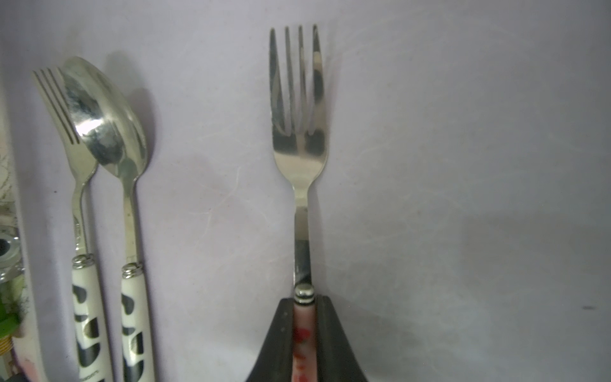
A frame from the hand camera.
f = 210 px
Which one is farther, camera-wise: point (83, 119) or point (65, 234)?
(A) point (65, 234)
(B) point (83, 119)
A
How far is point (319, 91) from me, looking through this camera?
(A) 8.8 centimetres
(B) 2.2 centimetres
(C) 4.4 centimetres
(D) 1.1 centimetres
A
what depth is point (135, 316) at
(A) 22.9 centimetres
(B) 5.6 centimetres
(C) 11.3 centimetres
C
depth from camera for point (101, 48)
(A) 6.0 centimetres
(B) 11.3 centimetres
B
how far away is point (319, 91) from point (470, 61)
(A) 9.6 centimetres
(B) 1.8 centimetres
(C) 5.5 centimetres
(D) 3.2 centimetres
C
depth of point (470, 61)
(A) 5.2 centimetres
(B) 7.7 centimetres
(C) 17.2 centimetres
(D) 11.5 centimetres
B
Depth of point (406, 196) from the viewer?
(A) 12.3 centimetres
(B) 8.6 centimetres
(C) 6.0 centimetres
B
